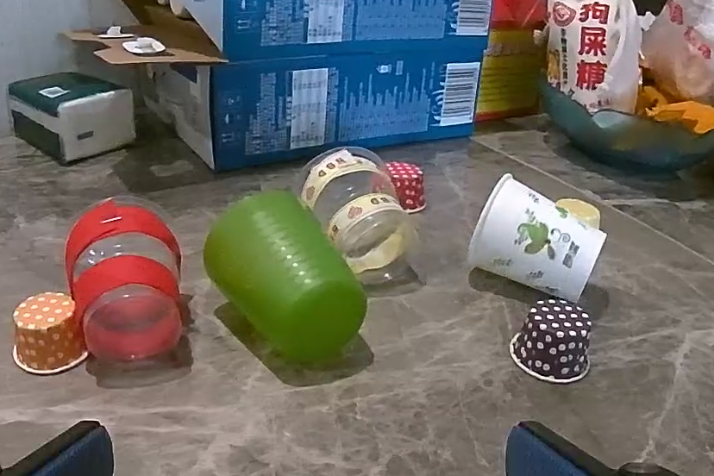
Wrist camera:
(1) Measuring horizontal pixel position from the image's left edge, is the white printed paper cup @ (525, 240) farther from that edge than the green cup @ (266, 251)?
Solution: Yes
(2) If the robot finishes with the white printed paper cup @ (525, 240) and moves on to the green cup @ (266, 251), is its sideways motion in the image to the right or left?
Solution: Left
